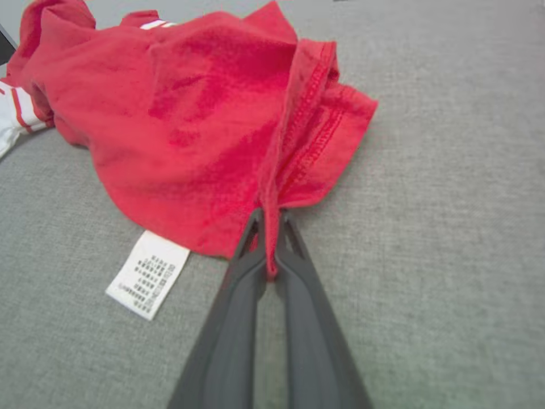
### From this vantage point, how far off is point (x=293, y=80)? Reply in plain English.
The camera is separated from point (x=293, y=80) by 118mm.

### How far apart, point to point, are point (x=71, y=226) and the stitched red hem at (x=309, y=130)? Reply in plain English. Answer none if you can't see it.
As the crow flies, point (x=71, y=226) to the stitched red hem at (x=309, y=130) is 127mm.

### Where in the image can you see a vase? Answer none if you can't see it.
none

